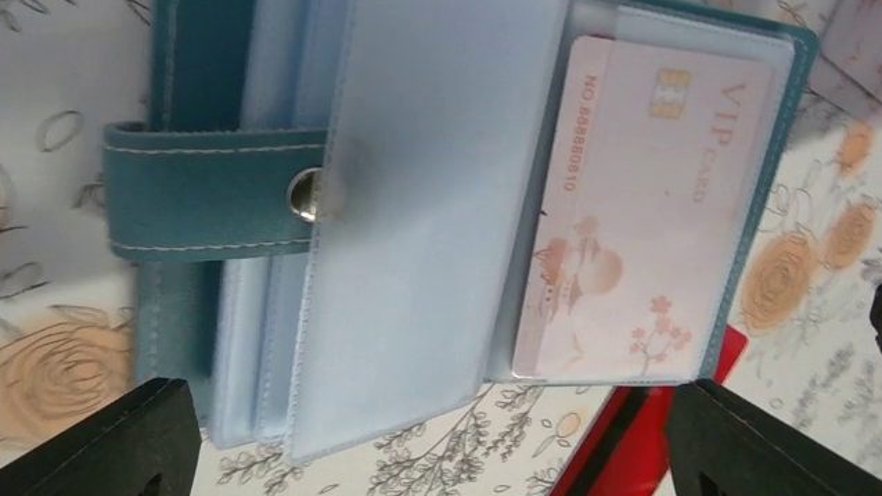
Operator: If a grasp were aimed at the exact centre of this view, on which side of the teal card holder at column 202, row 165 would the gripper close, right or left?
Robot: right
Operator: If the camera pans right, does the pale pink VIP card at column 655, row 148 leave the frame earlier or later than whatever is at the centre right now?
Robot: later
